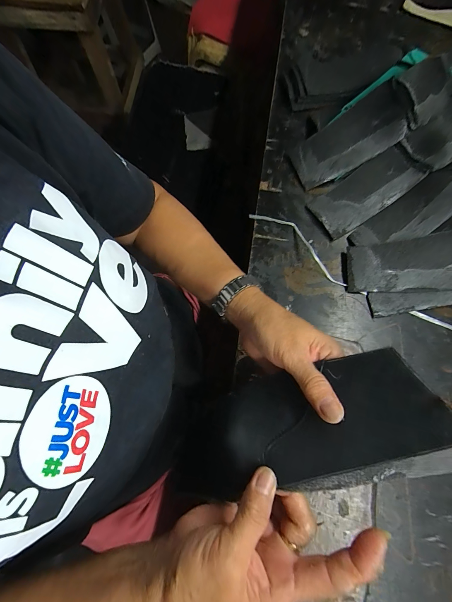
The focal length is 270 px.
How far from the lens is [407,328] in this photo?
351 millimetres

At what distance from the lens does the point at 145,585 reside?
18.8 cm

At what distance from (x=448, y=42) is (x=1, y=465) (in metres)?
0.827

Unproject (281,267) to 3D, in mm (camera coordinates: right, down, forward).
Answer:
(78, -47, 374)

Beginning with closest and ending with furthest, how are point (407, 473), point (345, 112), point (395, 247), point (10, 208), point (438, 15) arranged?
1. point (10, 208)
2. point (407, 473)
3. point (395, 247)
4. point (345, 112)
5. point (438, 15)

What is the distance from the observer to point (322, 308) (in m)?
0.358

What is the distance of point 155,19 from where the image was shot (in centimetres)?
191.7

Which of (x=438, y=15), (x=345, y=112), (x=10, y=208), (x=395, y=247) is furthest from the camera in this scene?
(x=438, y=15)

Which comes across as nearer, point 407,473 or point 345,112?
point 407,473

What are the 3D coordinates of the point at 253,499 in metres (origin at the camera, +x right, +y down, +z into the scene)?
(0.020, 0.143, 0.193)

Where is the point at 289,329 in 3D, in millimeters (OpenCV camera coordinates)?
(55, 25, 234)

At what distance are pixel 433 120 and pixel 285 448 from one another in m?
0.468

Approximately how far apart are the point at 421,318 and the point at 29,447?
1.408 ft

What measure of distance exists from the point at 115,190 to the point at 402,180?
1.288 ft

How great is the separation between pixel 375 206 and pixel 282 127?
20.2cm

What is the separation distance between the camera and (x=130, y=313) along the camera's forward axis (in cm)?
22.4

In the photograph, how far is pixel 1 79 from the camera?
6.38 inches

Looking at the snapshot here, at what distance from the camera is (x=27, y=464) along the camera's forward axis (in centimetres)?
16.3

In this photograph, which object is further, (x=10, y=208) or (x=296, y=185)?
(x=296, y=185)

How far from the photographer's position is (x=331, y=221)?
387 mm

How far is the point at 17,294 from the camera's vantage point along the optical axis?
0.156 metres

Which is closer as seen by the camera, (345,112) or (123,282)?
(123,282)

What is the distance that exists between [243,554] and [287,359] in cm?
13.2
